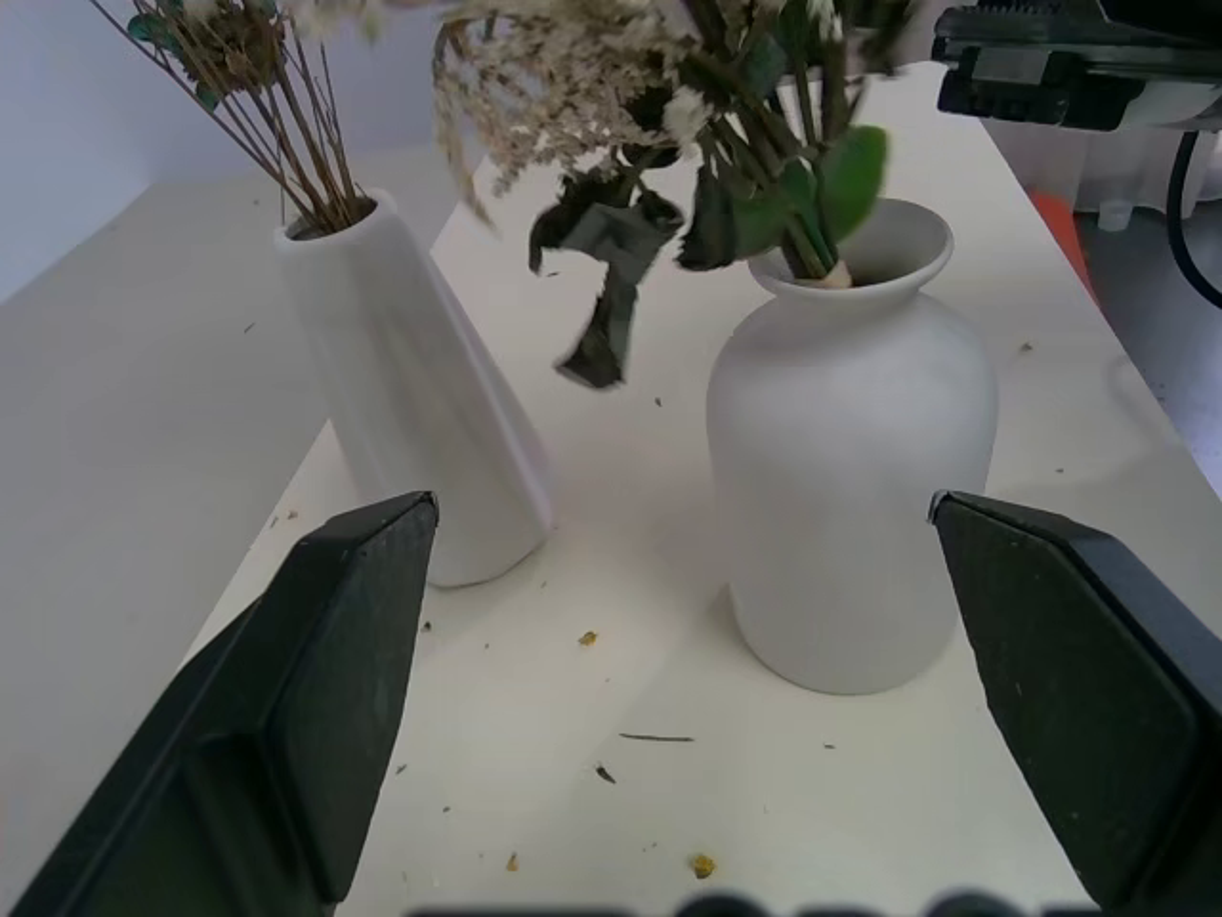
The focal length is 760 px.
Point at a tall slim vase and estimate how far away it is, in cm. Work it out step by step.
Location: (411, 392)
Opposite edges: (338, 432), (484, 345)
Apparent size = √((484 - 338)² + (432 - 345)²) = 170 px
True size ≈ 5.9 cm
Depth = focal length × true size / apparent size = 760 × 5.9 / 170 = 26.4 cm
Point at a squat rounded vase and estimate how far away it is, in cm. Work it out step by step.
Location: (850, 480)
Opposite edges: (712, 465), (995, 433)
Apparent size = √((995 - 712)² + (465 - 433)²) = 285 px
True size ≈ 7.1 cm
Depth = focal length × true size / apparent size = 760 × 7.1 / 285 = 18.9 cm
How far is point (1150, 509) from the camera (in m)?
0.265
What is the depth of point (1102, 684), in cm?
6.8
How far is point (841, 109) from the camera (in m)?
0.146
